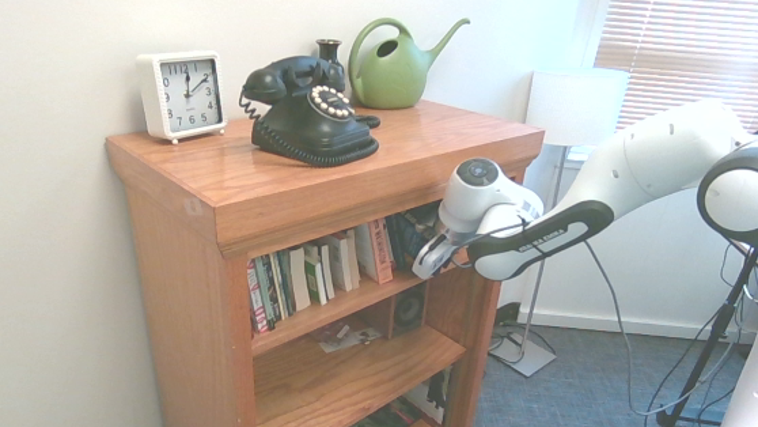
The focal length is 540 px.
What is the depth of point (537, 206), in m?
0.945
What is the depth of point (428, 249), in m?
1.034
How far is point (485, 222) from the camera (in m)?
0.942
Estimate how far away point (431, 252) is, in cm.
104.7
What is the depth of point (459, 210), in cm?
96.5
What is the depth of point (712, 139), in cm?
65.8
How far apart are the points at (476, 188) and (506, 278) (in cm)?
16.0
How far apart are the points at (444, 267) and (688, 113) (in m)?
0.608
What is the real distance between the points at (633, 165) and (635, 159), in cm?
0.7
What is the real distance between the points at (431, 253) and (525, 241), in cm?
22.9
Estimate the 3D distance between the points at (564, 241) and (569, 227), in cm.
2.9
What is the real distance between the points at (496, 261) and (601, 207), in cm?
18.8
